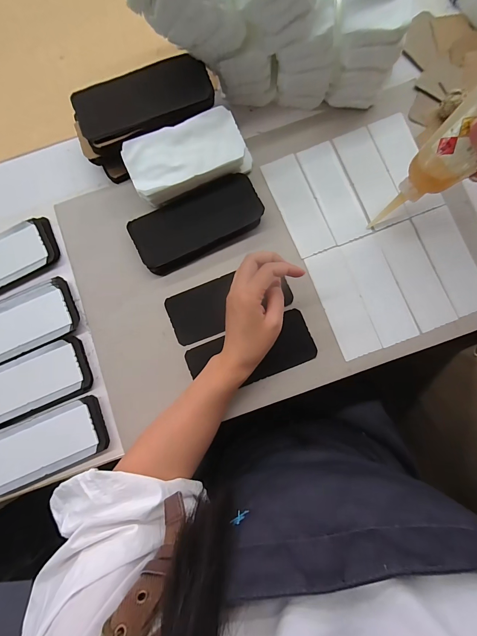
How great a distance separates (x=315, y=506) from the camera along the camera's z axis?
0.781 ft

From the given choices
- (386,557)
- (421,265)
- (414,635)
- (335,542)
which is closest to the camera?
(414,635)

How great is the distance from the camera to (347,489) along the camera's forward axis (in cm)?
24.7

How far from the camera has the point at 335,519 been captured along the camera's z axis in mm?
222

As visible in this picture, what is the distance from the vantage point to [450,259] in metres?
0.400

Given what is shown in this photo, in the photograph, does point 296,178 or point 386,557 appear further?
point 296,178

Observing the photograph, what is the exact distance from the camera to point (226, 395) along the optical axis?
1.151 ft

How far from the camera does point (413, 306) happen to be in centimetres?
39.6

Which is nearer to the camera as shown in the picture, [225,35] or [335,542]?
[335,542]

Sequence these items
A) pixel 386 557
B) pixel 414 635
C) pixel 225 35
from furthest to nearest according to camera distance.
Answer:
pixel 225 35, pixel 386 557, pixel 414 635

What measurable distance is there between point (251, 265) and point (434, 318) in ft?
0.839

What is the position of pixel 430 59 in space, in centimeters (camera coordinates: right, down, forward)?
(27.2, -36.6, 42.2)

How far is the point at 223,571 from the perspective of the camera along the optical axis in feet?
0.624

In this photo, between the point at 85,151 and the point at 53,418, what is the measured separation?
1.142 ft

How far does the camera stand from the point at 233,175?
408mm

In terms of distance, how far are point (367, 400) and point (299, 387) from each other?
198mm

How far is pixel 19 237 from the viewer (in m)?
0.407

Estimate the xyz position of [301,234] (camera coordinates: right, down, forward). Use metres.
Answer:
(0.088, -0.116, 0.415)

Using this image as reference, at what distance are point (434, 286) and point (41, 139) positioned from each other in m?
0.604

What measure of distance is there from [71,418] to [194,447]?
16.6 centimetres

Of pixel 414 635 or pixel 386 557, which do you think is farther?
pixel 386 557

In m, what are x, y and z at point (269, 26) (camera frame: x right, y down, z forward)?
(0.034, -0.325, 0.332)

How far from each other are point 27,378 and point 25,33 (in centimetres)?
49.8
